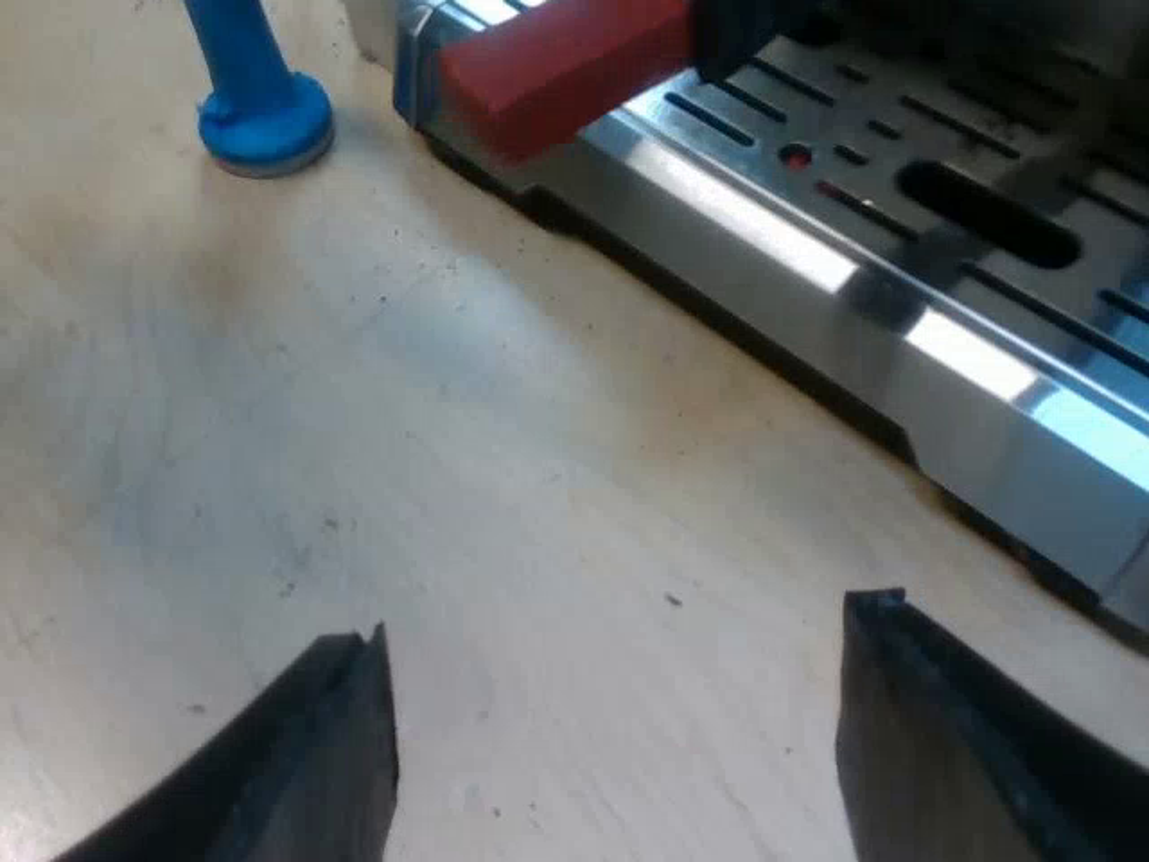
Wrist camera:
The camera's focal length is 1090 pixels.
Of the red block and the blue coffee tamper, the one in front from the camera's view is the red block.
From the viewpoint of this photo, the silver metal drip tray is 30 centimetres away.
